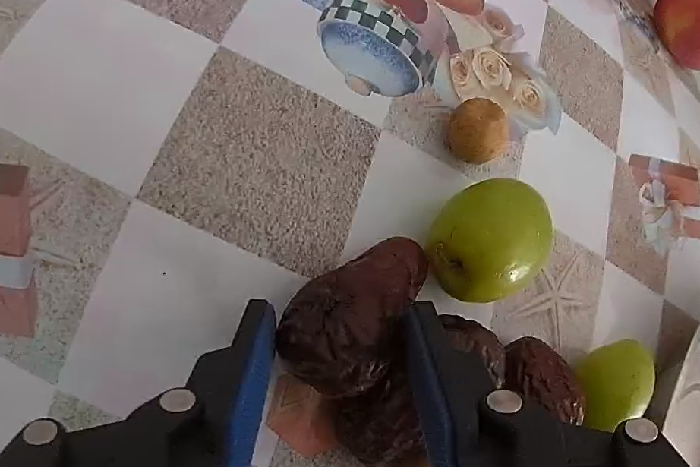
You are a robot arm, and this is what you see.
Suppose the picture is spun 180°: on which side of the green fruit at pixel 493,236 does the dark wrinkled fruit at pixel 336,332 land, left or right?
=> right
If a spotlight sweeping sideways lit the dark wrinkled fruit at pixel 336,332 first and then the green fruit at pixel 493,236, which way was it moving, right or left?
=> right
